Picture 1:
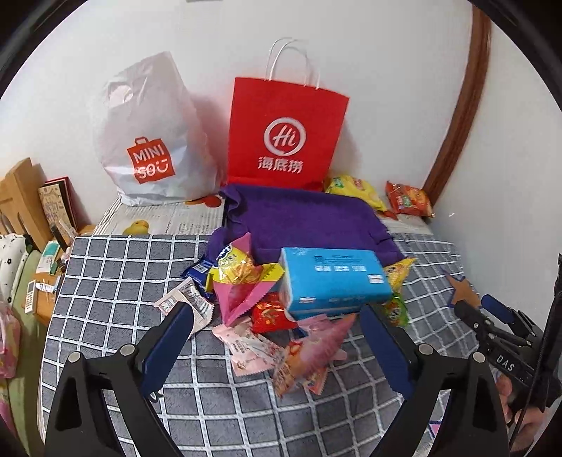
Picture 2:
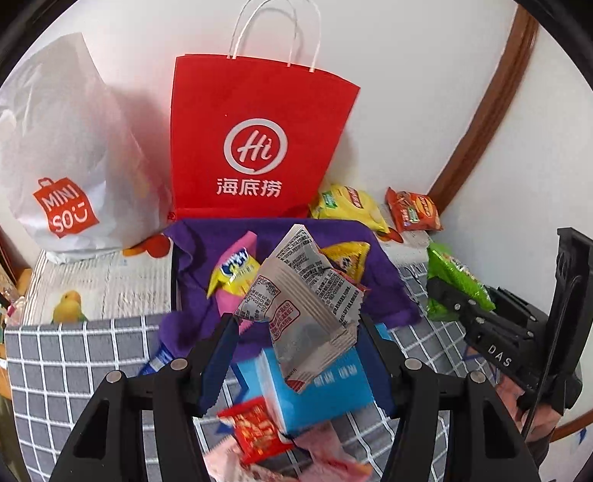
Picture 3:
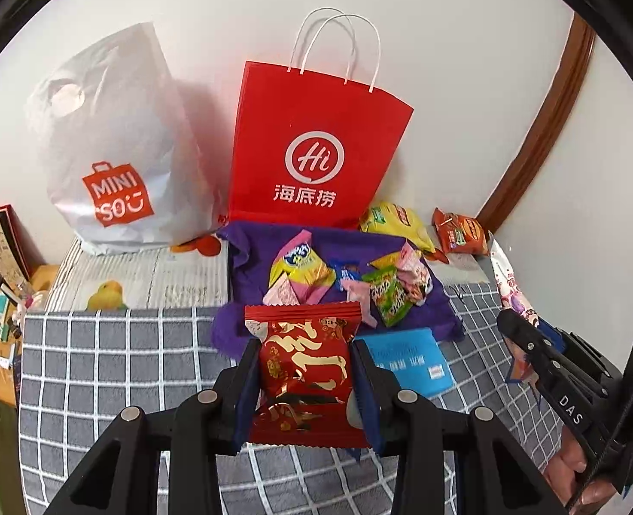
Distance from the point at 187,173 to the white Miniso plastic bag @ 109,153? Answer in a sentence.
The distance from the white Miniso plastic bag @ 109,153 to the point at 187,173 is 112 mm.
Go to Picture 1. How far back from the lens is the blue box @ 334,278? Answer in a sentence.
Along the camera's viewing axis, the blue box @ 334,278 is 275 mm out.
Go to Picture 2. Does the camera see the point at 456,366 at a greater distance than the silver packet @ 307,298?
yes
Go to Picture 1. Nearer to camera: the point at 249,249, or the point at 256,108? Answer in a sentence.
Of the point at 249,249 and the point at 256,108, the lower depth value goes to the point at 249,249.
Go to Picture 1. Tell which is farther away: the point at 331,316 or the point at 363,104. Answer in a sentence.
Of the point at 331,316 and the point at 363,104, the one sitting further away is the point at 363,104.
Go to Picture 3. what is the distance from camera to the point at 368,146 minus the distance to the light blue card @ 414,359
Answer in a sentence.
Along the optical axis, the point at 368,146 lies beyond the light blue card @ 414,359 by 88 mm.
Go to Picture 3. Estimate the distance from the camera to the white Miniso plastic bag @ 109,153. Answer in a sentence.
The distance from the camera to the white Miniso plastic bag @ 109,153 is 216 mm.
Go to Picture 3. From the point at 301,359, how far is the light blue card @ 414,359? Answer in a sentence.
Between the point at 301,359 and the light blue card @ 414,359, the distance is 220 mm.
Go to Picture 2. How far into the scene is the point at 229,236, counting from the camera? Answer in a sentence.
The z-distance from the camera to the point at 229,236 is 360 mm.
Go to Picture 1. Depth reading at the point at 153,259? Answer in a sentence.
As far as I can tell, the point at 153,259 is 311 mm from the camera.
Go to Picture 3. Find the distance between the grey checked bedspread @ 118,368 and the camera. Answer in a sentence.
Measured from the camera, the grey checked bedspread @ 118,368 is 212 mm away.
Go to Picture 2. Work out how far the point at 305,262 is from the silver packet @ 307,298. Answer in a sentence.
The straight-line distance between the point at 305,262 and the silver packet @ 307,298 is 19 mm.
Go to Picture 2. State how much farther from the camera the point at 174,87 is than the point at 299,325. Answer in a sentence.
How much farther the point at 174,87 is than the point at 299,325 from the camera: 84 mm.
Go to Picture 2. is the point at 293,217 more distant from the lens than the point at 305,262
yes
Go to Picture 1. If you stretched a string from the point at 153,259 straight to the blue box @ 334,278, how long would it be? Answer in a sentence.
The straight-line distance between the point at 153,259 and the blue box @ 334,278 is 280 mm.
